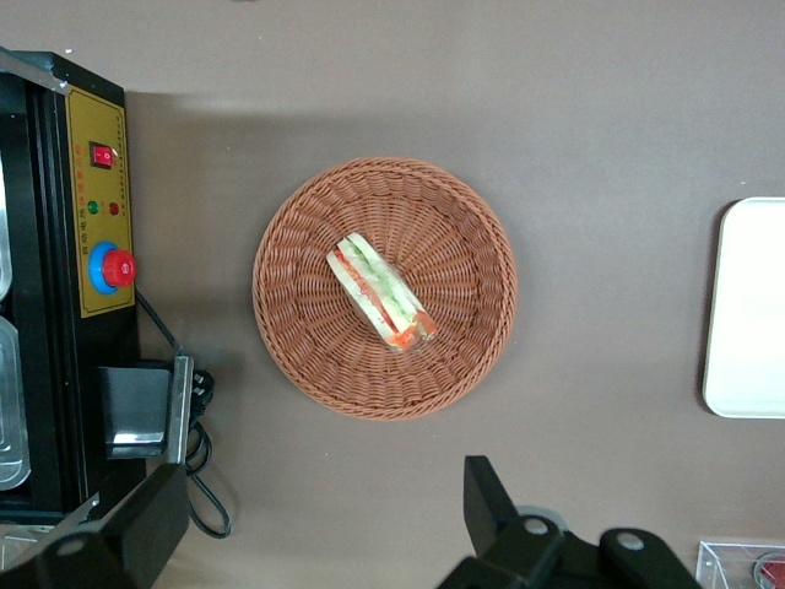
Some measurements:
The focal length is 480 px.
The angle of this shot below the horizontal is 82 deg.
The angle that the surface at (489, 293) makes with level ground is 60 deg.
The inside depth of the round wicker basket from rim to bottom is 0.043 metres.
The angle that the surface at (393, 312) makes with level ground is 35 deg.
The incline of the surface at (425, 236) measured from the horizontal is 4 deg.
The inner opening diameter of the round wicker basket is 0.275 metres.
